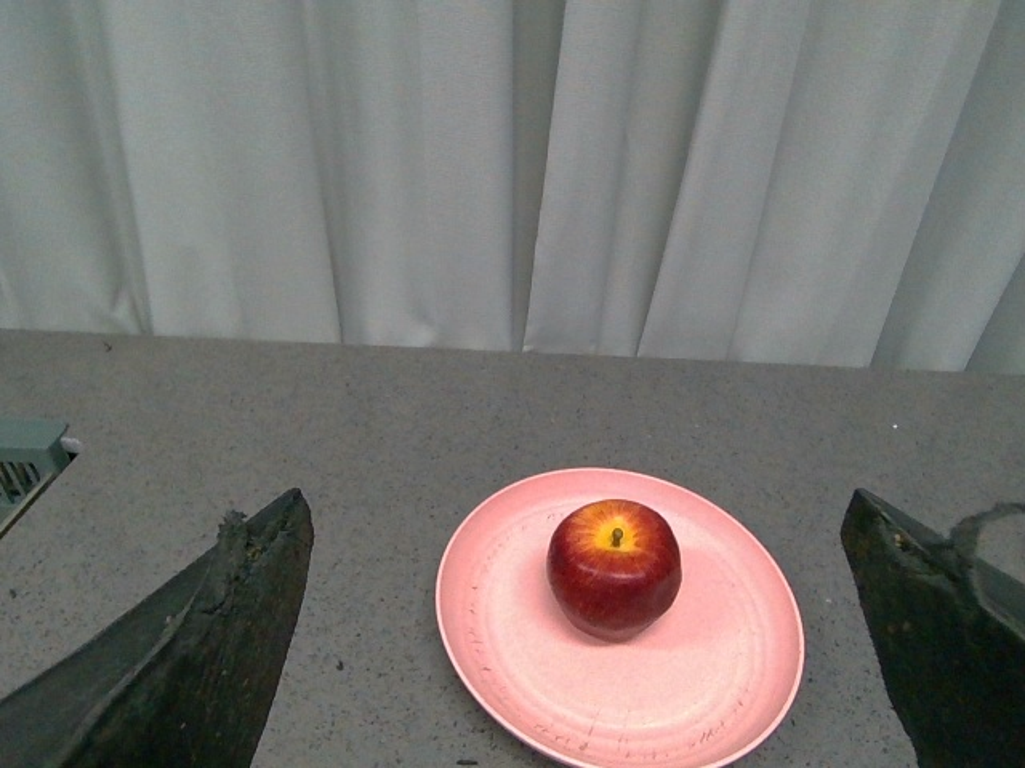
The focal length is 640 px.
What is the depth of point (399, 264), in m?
0.664
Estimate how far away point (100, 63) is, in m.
0.563
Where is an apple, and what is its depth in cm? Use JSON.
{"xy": [614, 568], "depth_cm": 36.0}
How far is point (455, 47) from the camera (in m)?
0.540
